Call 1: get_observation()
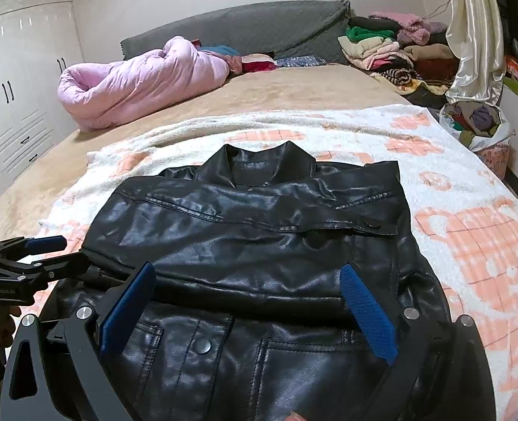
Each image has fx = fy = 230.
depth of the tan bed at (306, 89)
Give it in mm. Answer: 849 mm
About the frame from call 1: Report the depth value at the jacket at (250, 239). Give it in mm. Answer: 236 mm
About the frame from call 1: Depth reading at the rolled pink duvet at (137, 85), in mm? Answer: 786 mm
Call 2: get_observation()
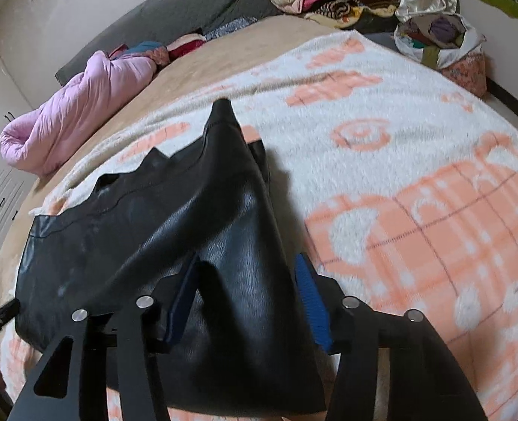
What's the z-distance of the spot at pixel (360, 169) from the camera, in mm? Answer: 184 mm
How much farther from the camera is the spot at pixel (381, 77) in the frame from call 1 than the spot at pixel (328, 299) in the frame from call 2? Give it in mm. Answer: 1054 mm
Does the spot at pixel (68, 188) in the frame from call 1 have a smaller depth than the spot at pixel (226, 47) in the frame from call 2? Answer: yes
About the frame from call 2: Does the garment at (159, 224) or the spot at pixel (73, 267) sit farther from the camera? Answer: the spot at pixel (73, 267)
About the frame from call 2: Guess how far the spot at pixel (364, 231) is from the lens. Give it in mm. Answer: 150 mm
